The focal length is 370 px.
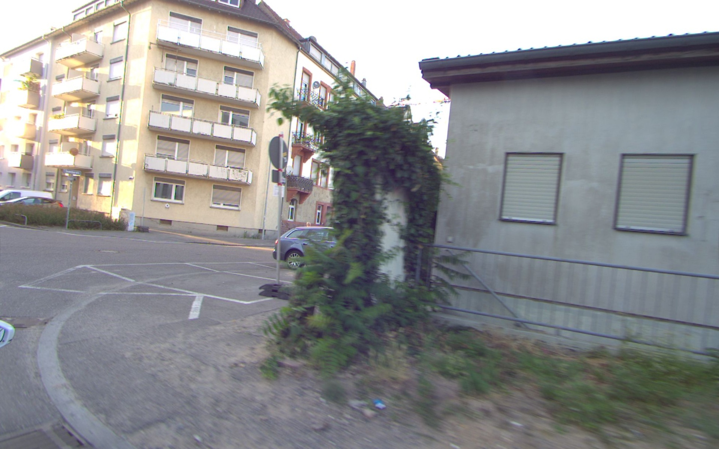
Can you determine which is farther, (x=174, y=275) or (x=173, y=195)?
(x=173, y=195)

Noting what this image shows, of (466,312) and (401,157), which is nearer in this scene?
(401,157)

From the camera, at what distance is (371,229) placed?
3845 mm

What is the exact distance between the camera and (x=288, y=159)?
7.38 meters

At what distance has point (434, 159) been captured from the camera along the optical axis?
4566mm

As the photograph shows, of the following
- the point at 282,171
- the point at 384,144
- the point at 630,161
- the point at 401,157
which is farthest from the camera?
the point at 282,171

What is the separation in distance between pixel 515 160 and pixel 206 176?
2416cm

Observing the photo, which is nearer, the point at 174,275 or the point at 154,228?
the point at 174,275

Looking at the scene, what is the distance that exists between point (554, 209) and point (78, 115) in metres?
36.9

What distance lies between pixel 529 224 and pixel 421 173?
224 cm

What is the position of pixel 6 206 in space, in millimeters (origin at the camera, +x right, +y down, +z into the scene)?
(-21054, -1582, 21925)

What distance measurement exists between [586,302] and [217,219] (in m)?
26.0

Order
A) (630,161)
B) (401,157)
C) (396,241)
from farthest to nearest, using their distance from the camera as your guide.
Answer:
(630,161)
(396,241)
(401,157)

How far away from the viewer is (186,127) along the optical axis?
25322 millimetres

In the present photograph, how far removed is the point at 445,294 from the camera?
16.3 feet

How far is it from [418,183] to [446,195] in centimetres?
183

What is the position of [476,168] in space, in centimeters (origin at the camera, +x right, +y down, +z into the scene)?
(184, -102, 592)

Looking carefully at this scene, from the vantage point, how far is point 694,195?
478 cm

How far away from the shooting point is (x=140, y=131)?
83.9 ft

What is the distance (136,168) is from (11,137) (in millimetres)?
24219

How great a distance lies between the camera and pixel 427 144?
4333mm

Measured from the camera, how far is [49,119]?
29.6 meters

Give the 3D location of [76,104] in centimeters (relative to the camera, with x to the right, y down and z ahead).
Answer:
(-2373, -1043, 3078)
